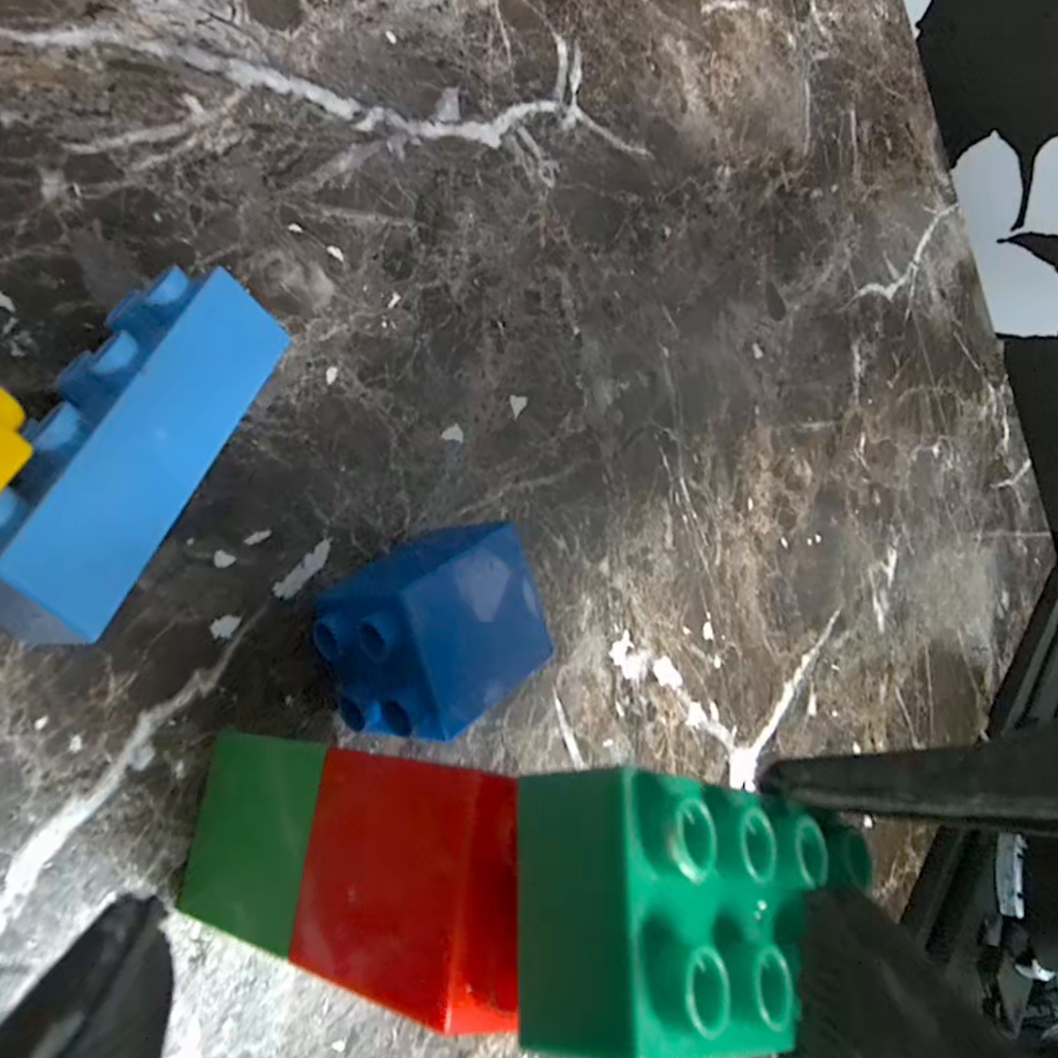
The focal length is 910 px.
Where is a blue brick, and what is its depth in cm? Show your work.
Position in the image: (159, 392)
Edges: (54, 410), (189, 498)
Apparent size = √((189 - 54)² + (498 - 410)²) = 161 px
Real size ≈ 2.5 cm
Distance = focal length · real size / apparent size = 910 · 2.5 / 161 = 14.1 cm
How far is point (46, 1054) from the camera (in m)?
0.071
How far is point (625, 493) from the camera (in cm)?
29.5
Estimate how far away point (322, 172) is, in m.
0.229
